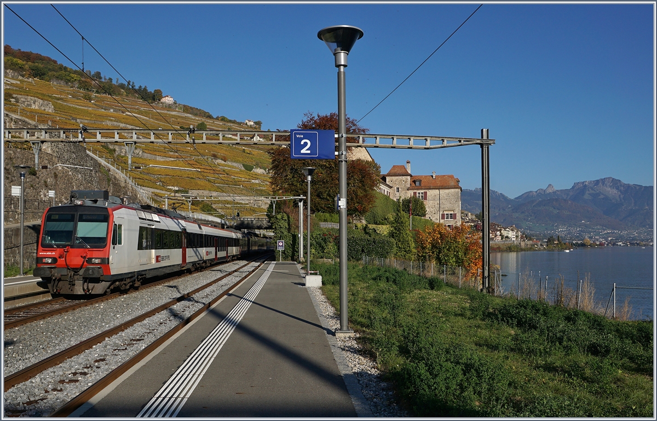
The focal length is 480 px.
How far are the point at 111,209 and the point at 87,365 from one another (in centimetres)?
936

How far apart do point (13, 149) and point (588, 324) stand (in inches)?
1191

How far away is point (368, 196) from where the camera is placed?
160ft

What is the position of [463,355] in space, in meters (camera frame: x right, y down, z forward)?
(1.82, 1.96, 6.55)

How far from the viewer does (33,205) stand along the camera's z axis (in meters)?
29.5

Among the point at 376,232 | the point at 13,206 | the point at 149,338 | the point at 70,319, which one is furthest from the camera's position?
the point at 376,232

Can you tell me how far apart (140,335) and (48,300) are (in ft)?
22.4

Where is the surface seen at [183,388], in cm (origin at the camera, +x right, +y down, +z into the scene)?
(-184, 227, 618)

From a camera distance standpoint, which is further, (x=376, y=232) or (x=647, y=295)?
(x=376, y=232)

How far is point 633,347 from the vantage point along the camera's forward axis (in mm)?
8758

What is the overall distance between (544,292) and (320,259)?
80.1 ft

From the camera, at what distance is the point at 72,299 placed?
16.1 meters

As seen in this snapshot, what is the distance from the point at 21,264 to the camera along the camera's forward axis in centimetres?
2052

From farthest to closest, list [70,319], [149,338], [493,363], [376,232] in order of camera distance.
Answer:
[376,232], [70,319], [149,338], [493,363]

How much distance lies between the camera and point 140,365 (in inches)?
289

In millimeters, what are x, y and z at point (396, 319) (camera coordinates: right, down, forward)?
(1521, 2463, 10906)

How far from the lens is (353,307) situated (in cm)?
1349

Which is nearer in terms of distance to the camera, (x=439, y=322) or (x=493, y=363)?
(x=493, y=363)

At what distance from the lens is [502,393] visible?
5.83m

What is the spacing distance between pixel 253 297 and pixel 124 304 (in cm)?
405

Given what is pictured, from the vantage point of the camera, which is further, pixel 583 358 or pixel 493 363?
pixel 583 358

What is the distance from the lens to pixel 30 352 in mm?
8516

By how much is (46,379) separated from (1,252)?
15.4ft
